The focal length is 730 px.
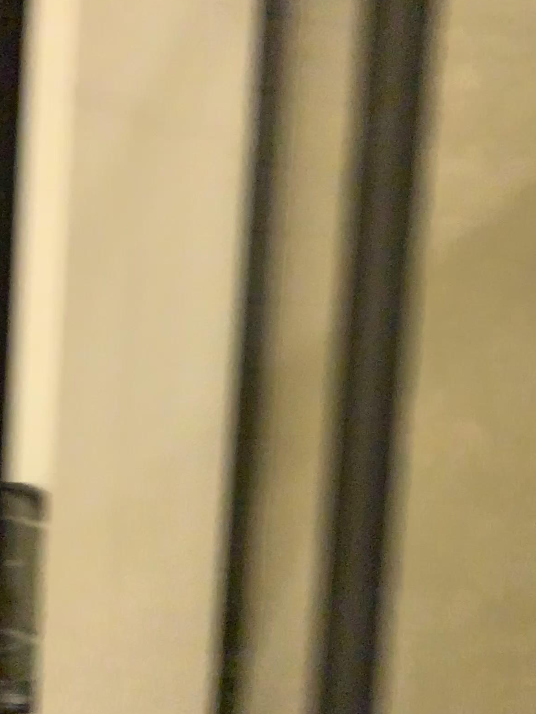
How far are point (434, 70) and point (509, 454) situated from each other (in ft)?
1.38

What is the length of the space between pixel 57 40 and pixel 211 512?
1.65 meters

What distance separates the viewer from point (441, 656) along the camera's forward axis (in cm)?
96

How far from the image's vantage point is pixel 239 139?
52.1 inches

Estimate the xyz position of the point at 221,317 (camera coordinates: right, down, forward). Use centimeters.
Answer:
(-8, -7, 134)

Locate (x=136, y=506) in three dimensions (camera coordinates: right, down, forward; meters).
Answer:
(-0.27, 0.30, 1.48)

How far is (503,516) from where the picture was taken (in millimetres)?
860

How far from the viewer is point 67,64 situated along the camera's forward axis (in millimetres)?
2254

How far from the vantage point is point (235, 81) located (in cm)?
137

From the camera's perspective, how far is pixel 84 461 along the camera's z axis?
59.9 inches

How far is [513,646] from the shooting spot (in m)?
0.92

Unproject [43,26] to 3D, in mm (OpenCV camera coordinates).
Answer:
(-700, -1033, 2282)

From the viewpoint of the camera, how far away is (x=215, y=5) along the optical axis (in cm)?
137

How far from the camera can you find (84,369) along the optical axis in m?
1.51

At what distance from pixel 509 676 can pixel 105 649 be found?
3.15ft
